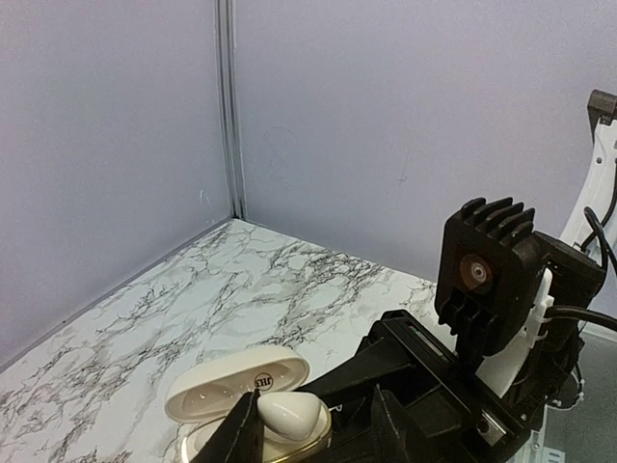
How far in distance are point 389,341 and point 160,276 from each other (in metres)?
0.617

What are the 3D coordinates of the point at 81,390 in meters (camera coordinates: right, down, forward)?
(-0.365, 0.238, 0.382)

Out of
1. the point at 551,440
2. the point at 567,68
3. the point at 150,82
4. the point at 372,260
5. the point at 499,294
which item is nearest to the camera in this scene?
the point at 499,294

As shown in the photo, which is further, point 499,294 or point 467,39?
point 467,39

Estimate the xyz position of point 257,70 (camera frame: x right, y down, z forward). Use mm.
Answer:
(-132, -390, 685)

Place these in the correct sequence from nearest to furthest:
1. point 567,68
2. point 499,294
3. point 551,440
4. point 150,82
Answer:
point 499,294 → point 551,440 → point 567,68 → point 150,82

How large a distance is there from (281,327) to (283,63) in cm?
54.3

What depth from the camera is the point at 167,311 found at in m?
0.550

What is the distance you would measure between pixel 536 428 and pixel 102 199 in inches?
33.09

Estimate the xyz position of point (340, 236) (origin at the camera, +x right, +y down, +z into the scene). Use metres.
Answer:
(0.063, -0.003, 0.777)

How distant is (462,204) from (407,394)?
1.746 feet

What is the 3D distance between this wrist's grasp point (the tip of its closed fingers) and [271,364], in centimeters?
2.2

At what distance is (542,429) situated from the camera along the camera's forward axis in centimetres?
32.3

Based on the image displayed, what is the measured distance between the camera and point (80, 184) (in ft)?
1.657

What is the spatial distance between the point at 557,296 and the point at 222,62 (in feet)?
2.631

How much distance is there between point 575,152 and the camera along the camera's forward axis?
423 millimetres

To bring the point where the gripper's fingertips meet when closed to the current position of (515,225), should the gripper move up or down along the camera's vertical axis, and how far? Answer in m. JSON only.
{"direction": "up", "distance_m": 0.057}

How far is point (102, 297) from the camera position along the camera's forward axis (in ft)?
1.883

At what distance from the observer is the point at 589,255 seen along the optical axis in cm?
20.2

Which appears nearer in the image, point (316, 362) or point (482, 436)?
point (482, 436)

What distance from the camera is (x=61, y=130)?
44.0 cm

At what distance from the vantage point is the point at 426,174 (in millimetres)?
597

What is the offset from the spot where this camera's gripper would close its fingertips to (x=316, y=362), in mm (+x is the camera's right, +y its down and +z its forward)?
(2, 132, 370)

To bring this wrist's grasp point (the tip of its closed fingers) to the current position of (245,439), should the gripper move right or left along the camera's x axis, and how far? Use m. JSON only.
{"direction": "left", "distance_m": 0.019}

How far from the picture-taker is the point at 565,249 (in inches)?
5.89

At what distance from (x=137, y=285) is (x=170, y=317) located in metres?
0.144
